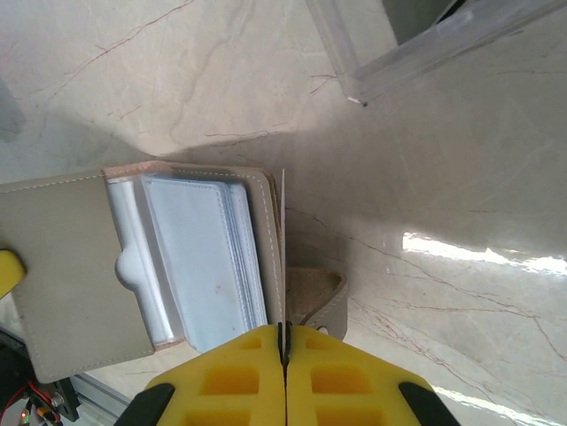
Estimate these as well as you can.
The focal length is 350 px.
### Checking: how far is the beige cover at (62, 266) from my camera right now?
About 16.9 centimetres.

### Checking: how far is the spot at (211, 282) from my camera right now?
About 14.5 centimetres.

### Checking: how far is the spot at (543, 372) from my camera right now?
About 11.3 centimetres.

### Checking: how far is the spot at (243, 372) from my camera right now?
About 7.0 centimetres.

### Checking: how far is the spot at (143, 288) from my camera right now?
About 17.9 centimetres.

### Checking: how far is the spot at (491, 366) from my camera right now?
About 12.1 centimetres.

